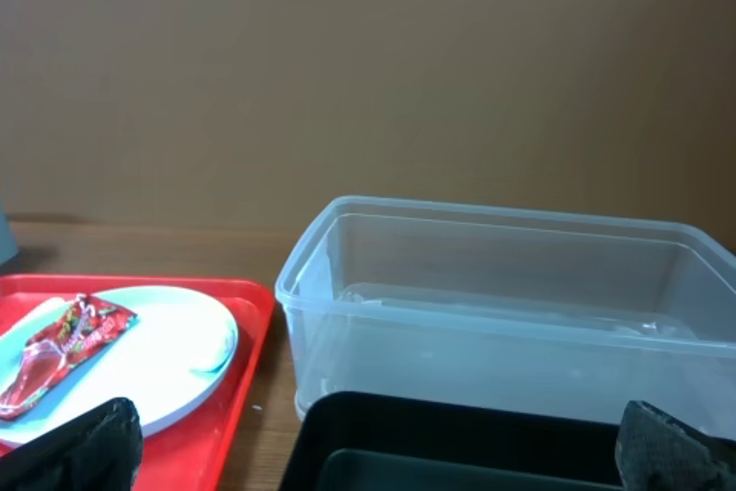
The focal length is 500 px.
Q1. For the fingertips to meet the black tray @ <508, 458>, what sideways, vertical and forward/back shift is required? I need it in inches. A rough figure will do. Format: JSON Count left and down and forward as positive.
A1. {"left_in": -3, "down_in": 7, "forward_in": 6}

